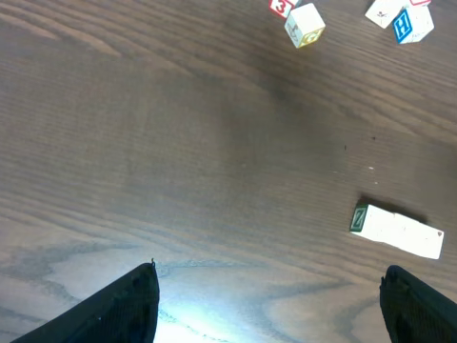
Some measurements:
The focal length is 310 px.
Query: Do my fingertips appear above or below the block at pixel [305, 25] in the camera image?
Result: below
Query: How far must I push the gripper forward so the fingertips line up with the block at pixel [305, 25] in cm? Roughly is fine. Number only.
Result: 29
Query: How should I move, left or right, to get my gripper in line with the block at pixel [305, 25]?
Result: right
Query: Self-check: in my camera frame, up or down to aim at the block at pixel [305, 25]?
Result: up
